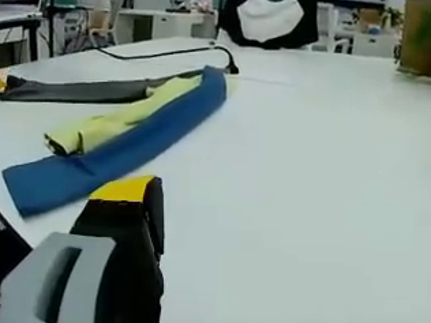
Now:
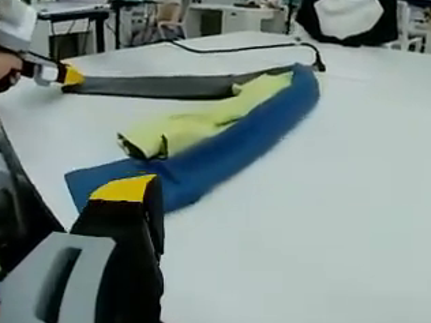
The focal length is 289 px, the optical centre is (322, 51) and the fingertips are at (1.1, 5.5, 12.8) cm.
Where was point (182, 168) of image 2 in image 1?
[96, 162]
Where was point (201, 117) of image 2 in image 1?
[113, 118]
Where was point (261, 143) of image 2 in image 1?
[164, 141]
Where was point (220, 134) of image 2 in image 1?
[127, 132]
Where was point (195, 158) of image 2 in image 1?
[108, 154]
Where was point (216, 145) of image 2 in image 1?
[124, 142]
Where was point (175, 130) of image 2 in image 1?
[90, 129]
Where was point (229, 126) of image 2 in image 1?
[137, 125]
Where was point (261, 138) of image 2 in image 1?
[165, 136]
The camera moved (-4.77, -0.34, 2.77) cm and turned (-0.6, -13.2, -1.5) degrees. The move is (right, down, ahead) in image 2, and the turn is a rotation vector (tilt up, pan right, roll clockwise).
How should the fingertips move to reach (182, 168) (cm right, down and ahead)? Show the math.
Match in image 1: (96, 162)
Lens distortion: too large to triangulate
Depth ≈ 21.4 cm
Right of the camera ≈ -12.2 cm
Down from the camera ≈ 10.1 cm
From the fingertips = (right, down, depth) − fingertips = (-12.2, 10.1, 21.4) − (1.1, 5.5, 12.8) = (-13.3, 4.6, 8.6) cm
Between the fingers? no
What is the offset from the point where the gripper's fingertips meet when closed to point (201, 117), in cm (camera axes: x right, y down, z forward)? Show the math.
Match in image 1: (113, 118)
Lens distortion: too large to triangulate
Depth ≈ 31.0 cm
Right of the camera ≈ -14.2 cm
Down from the camera ≈ 7.7 cm
From the fingertips = (right, down, depth) − fingertips = (-14.2, 7.7, 31.0) − (1.1, 5.5, 12.8) = (-15.3, 2.2, 18.2) cm
Between the fingers? no
